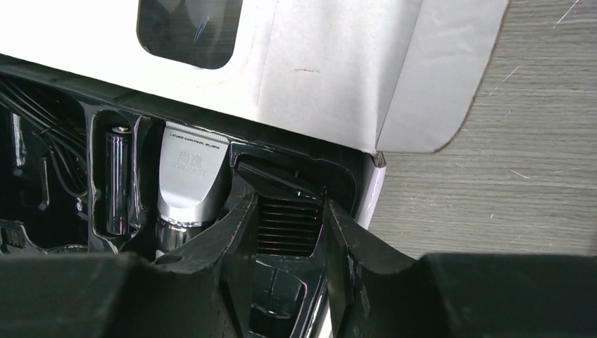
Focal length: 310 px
[request] Check the distance from my fingertips to the lid. In cm, please.
[reply] 6.7
